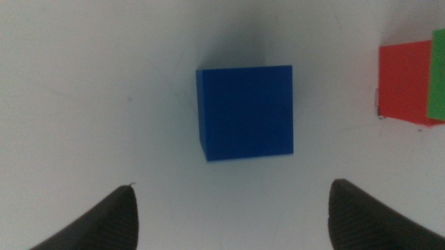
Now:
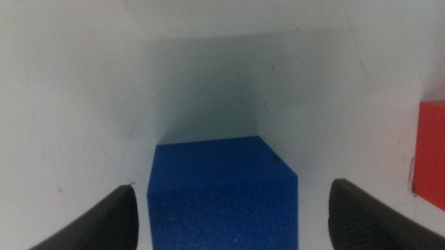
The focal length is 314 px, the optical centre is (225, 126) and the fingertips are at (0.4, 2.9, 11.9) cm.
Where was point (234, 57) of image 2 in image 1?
[250, 10]
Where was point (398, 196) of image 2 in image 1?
[369, 118]
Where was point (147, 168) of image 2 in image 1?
[189, 86]
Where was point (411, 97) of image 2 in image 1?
[372, 43]
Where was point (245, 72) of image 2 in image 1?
[257, 20]
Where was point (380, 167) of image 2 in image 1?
[353, 95]
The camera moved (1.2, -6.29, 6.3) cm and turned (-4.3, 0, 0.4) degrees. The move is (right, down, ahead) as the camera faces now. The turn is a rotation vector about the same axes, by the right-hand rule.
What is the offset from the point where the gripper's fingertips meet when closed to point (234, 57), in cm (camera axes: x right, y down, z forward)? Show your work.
In image 1: (250, 10)
Lens distortion: small
Without the rotation = (250, 10) rotated by (4.3, 0, -0.4) degrees = (250, -18)
Shift in y = -18 − 57 = -75 px
Pixels from centre = -18 − 126 = -144 px
Depth = (focal length × move down − pixels from centre × move ahead) ÷ shift = (314 × (-6.29) − (-144) × 6.3) ÷ (-75) = (-1975.06 − (-907.2)) ÷ (-75) = -1067.86 ÷ (-75) = 14.2 cm
Right of the camera = (x − centre x) × depth ÷ focal length = (234 − 225) × 14.2 ÷ 314 = 0.4 cm
Down from the camera = (y − centre y) × depth ÷ focal length = (57 − 126) × 14.2 ÷ 314 = -3.1 cm
From the fingertips = (right, down, depth) − fingertips = (0.4, -3.1, 14.2) − (0.4, 2.9, 11.9) = (0.0, -6.0, 2.3) cm
Is that point where the fingertips would close? no
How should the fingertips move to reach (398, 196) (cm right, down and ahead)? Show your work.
In image 1: (369, 118)
Lens distortion: small
Without the rotation = (369, 118) rotated by (4.3, 0, -0.4) degrees = (370, 93)
Shift in y = 93 − 196 = -103 px
Pixels from centre = 93 − 126 = -33 px
Depth = (focal length × move down − pixels from centre × move ahead) ÷ shift = (314 × (-6.29) − (-33) × 6.3) ÷ (-103) = (-1975.06 − (-207.9)) ÷ (-103) = -1767.16 ÷ (-103) = 17.2 cm
Right of the camera = (x − centre x) × depth ÷ focal length = (398 − 225) × 17.2 ÷ 314 = 9.5 cm
Down from the camera = (y − centre y) × depth ÷ focal length = (196 − 126) × 17.2 ÷ 314 = 3.8 cm
From the fingertips = (right, down, depth) − fingertips = (9.5, 3.8, 17.2) − (0.4, 2.9, 11.9) = (9.1, 0.9, 5.3) cm
Is that point where the fingertips would close? no
